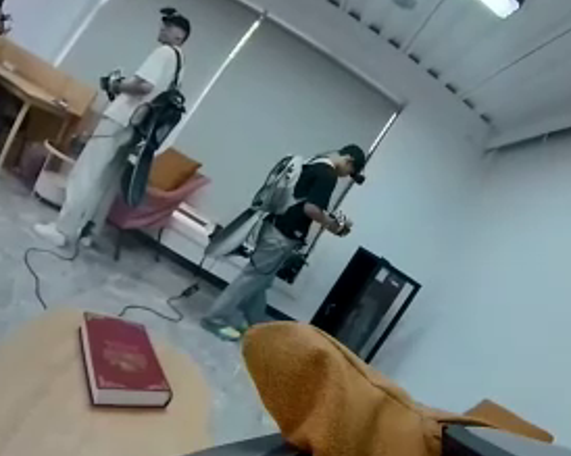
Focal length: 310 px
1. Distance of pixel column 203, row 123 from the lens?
3.14 m
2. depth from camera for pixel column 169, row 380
0.78 m
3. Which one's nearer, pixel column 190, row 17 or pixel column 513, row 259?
pixel column 513, row 259
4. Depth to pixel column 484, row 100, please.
2.54 m
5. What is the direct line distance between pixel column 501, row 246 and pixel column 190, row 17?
3.64 m
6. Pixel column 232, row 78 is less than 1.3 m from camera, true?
no
